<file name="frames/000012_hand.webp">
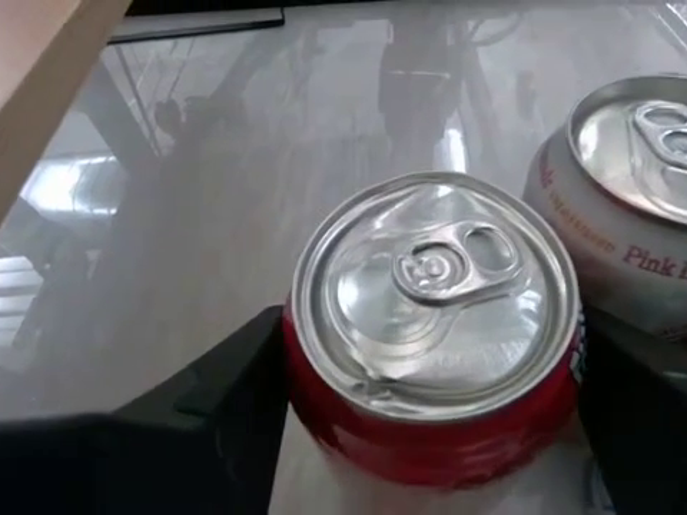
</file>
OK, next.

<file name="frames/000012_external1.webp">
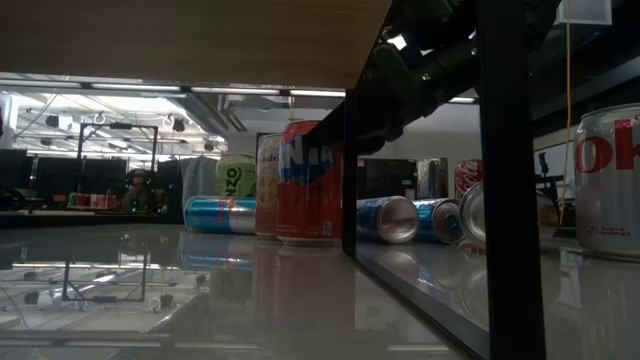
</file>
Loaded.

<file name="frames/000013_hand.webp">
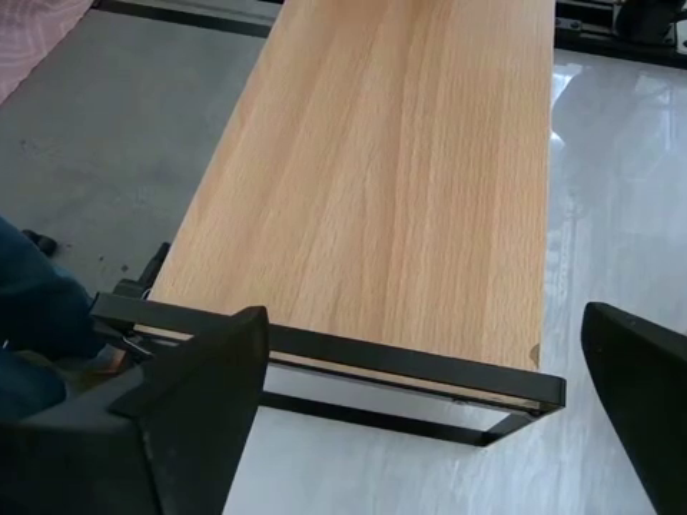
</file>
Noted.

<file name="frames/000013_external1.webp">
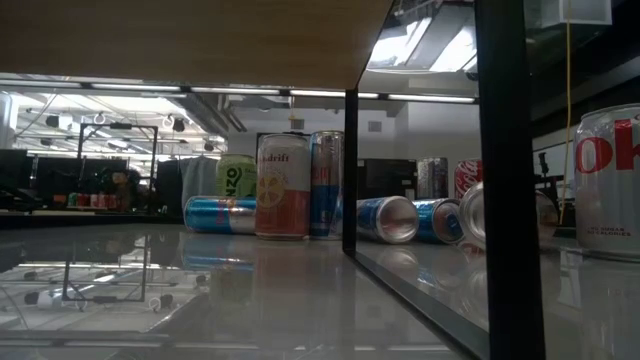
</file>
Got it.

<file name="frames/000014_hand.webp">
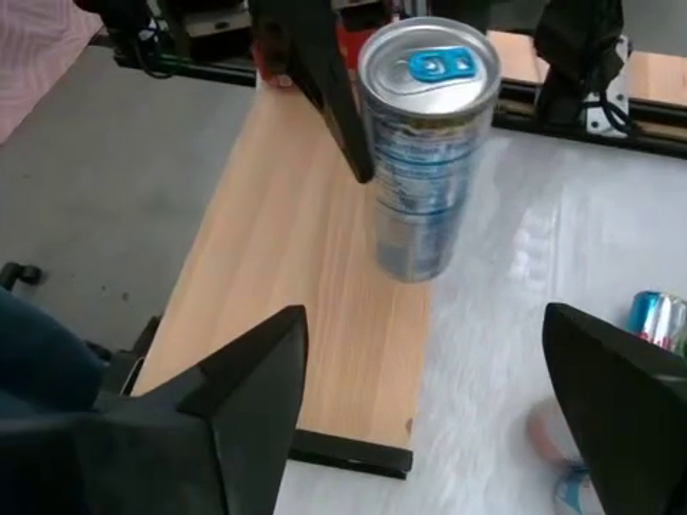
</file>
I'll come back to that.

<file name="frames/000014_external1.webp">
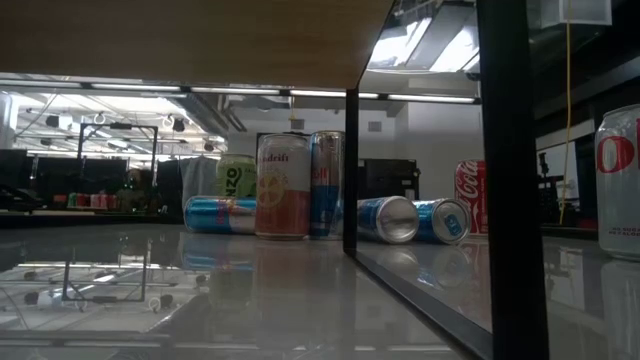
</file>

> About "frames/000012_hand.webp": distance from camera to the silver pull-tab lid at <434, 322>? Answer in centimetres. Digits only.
8.2
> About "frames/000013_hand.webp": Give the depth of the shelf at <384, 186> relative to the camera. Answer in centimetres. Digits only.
26.6
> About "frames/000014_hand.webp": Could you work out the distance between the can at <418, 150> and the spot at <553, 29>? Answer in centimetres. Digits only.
41.1
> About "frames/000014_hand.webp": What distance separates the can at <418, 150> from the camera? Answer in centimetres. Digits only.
17.4
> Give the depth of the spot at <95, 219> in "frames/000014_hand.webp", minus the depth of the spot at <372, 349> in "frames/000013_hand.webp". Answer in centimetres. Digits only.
142.2
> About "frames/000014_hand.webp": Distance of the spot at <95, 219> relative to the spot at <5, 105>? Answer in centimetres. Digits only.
63.9
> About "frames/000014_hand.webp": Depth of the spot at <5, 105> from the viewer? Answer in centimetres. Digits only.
181.2
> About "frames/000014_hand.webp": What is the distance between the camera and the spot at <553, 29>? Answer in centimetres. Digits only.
47.4
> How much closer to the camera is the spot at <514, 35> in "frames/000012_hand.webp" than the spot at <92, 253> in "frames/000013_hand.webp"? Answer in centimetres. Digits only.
102.1
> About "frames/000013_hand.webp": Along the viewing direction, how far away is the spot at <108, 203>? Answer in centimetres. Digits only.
147.4
